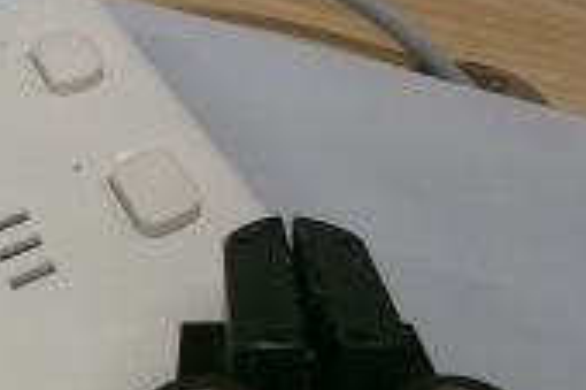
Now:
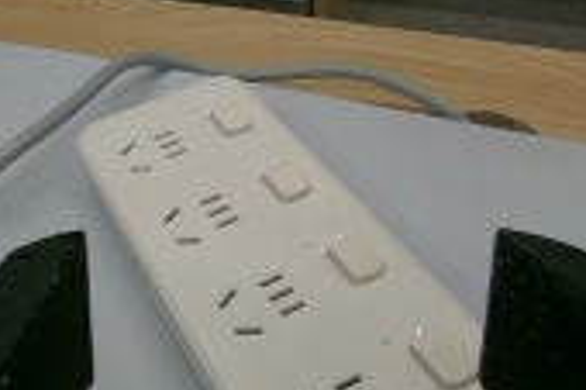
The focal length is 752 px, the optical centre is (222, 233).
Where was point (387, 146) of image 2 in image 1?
[331, 114]
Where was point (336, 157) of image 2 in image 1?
[248, 128]
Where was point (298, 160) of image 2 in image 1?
[177, 147]
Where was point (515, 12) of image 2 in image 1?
out of view
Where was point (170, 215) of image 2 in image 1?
out of view
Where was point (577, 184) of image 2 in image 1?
out of view
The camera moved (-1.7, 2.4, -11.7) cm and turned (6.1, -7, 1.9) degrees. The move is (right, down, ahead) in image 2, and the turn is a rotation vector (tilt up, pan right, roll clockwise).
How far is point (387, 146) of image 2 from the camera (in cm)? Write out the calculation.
Match in image 1: (331, 114)
Lens distortion: small
Without the rotation = (331, 114) rotated by (-6.1, 7, -1.9) degrees = (422, 188)
Shift in y = 188 - 146 = 42 px
Pixels from centre = 188 - 233 = -45 px
Depth = (focal length * move down - pixels from centre * move ahead) / shift = (752 * 2.4 - (-45) * (-11.7)) / 42 = (1804.8 - 526.5) / 42 = 1278.3 / 42 = 30.4 cm
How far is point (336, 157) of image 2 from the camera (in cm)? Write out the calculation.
Match in image 1: (248, 128)
Lens distortion: small
Without the rotation = (248, 128) rotated by (-6.1, 7, -1.9) degrees = (338, 206)
Shift in y = 206 - 157 = 49 px
Pixels from centre = 206 - 233 = -27 px
Depth = (focal length * move down - pixels from centre * move ahead) / shift = (752 * 2.4 - (-27) * (-11.7)) / 49 = (1804.8 - 315.9) / 49 = 1488.9 / 49 = 30.4 cm
